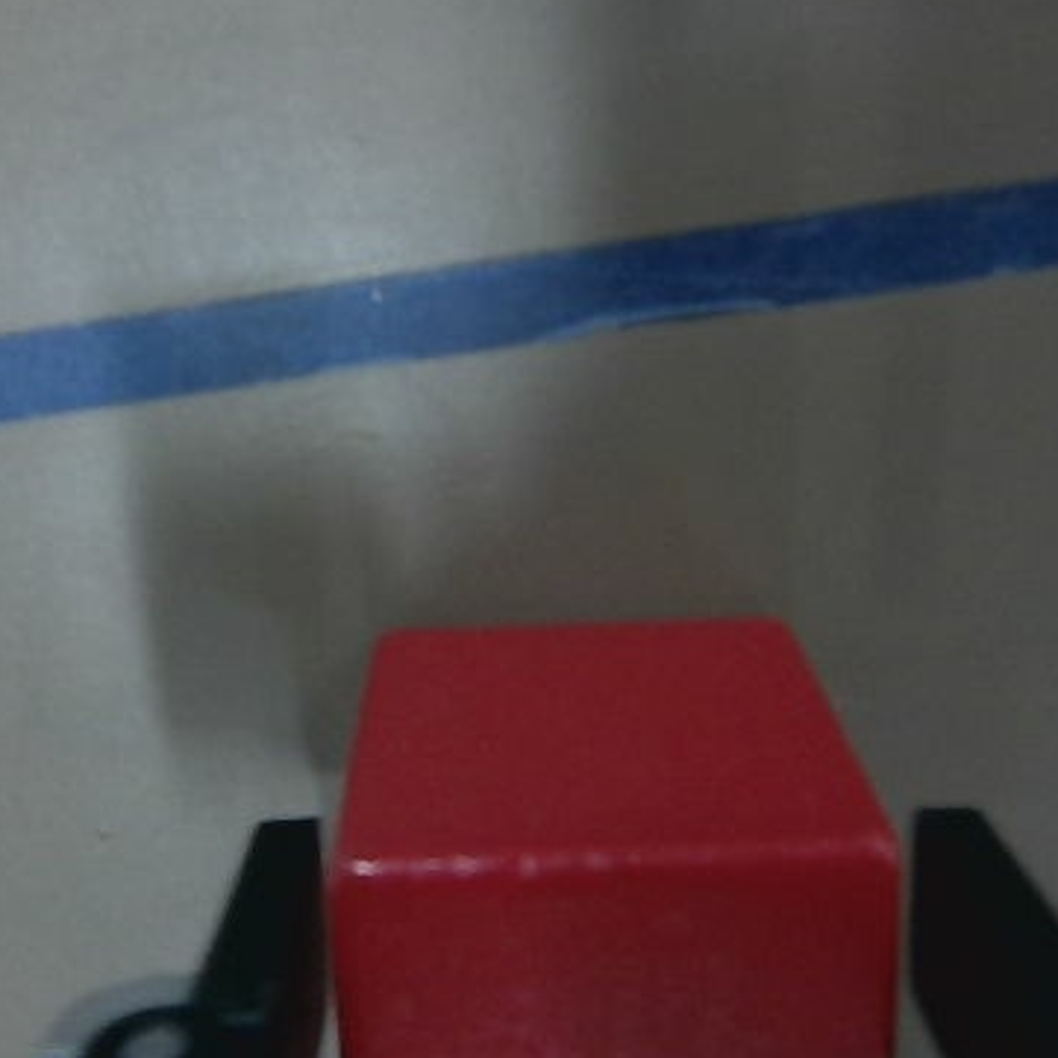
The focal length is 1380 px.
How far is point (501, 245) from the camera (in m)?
0.16
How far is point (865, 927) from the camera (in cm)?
12.0
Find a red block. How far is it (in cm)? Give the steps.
Position in the image: (612, 874)
Opposite edges: (336, 853), (894, 853)
Size in pixels = 894 - 336 = 558 px
Real size ~ 4.9 cm
Distance from the camera = focal length * real size / size in pixels = 1380 * 4.9 / 558 = 12.1 cm
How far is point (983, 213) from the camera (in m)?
0.16
